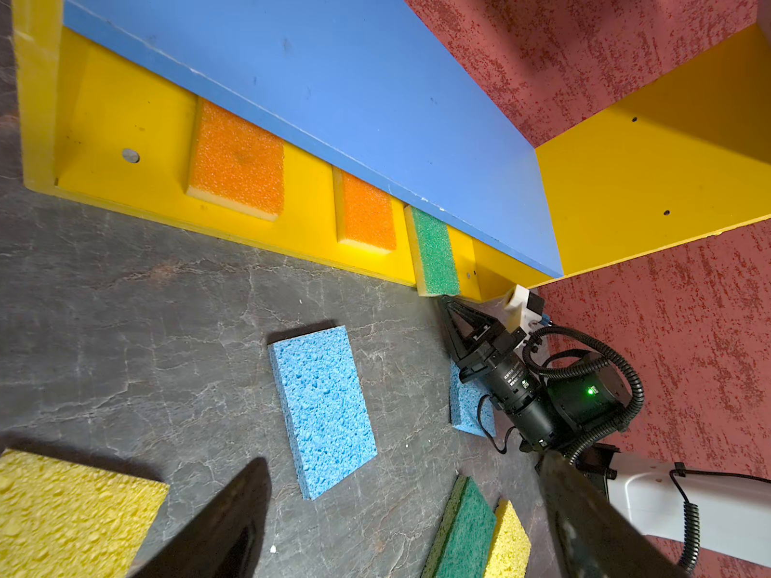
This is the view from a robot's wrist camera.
Aim at the yellow sponge located at 51,516 image vertical direction ... down
TCP correction for the orange sponge located at 237,153 ... 13 cm to the left; 6 cm up
the blue sponge located at 330,436 lateral side relative to the gripper ... left
approach-axis distance from the fingertips to the yellow sponge located at 51,516 ... 4 cm
the orange sponge located at 237,153 approach depth from the gripper tips ... 22 cm
